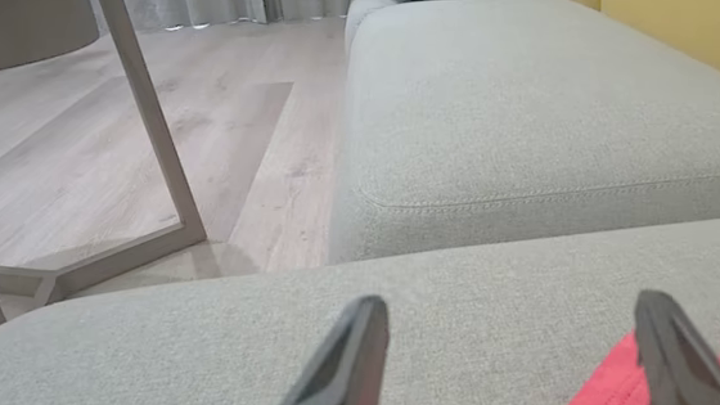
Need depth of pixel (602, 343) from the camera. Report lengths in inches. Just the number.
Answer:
11.6
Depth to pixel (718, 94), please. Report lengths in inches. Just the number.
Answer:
28.3
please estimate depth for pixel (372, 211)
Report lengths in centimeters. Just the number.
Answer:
61.3
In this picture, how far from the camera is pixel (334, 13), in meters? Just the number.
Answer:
3.692
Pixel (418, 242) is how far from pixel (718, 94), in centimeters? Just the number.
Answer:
44.4
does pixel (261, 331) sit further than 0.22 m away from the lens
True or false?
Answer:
True.
